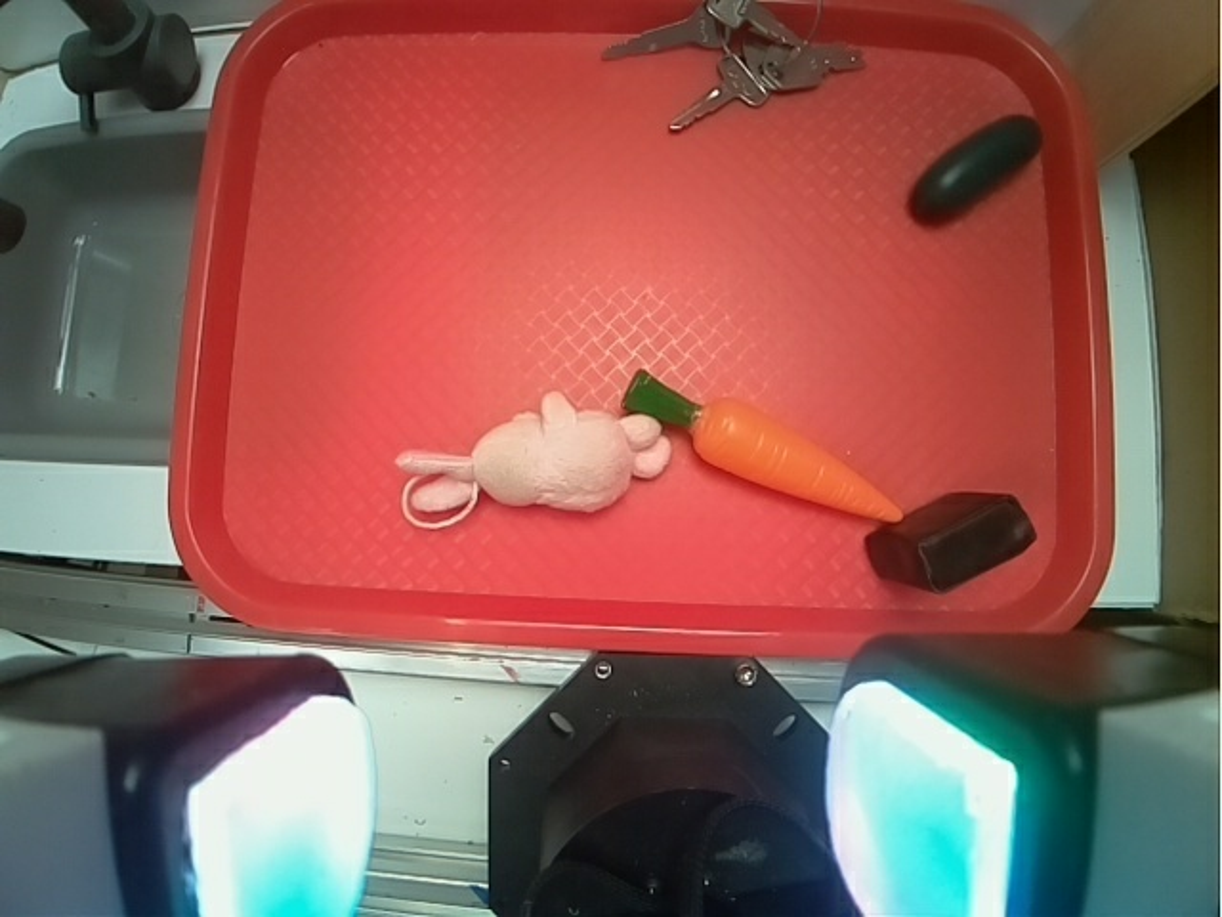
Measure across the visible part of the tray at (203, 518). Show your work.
Real span ≈ 45.3 cm
Edge pixels: (184, 329), (1106, 329)
Span in the image = 1106 - 184 = 922 px
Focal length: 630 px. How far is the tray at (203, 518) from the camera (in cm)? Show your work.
Distance from the camera = focal length · real span / span in the image = 630 · 45.3 / 922 = 31.0 cm
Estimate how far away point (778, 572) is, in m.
0.300
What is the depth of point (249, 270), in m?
0.320
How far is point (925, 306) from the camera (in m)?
0.310
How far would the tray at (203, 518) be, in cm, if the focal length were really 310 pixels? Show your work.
Distance from the camera = focal length · real span / span in the image = 310 · 45.3 / 922 = 15.2 cm
